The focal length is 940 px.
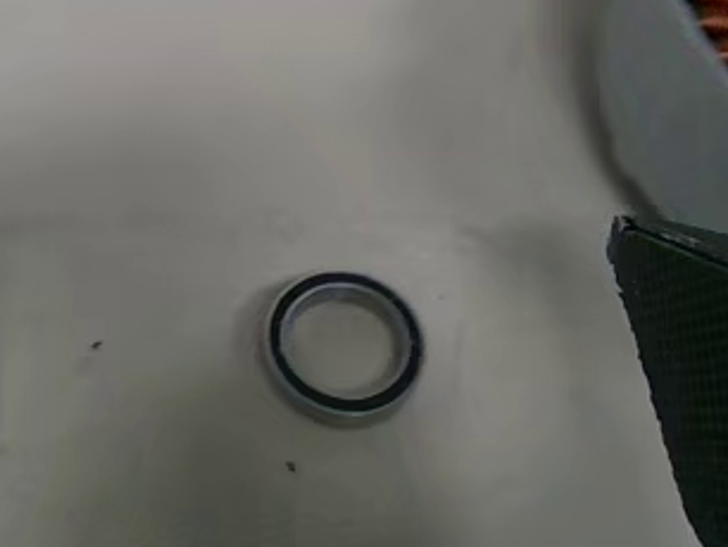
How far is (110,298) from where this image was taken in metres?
0.100

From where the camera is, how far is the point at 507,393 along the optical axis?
0.338 ft

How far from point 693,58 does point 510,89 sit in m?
0.029

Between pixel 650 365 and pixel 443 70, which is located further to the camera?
pixel 443 70

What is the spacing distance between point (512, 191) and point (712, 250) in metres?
0.033

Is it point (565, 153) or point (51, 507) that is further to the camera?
point (565, 153)

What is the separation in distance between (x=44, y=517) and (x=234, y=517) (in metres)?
0.018

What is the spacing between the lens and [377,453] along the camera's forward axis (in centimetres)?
9.8

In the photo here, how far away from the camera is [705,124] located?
102 millimetres

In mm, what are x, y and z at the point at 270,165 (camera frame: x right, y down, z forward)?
(-12, -13, 114)

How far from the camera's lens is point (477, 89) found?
0.125 meters

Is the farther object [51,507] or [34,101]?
[34,101]

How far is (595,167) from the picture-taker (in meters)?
0.121

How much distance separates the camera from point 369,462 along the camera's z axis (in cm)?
9.7

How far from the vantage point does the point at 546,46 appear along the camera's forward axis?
0.130 meters

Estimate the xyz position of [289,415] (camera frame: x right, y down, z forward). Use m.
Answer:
(-0.008, 0.015, 0.099)
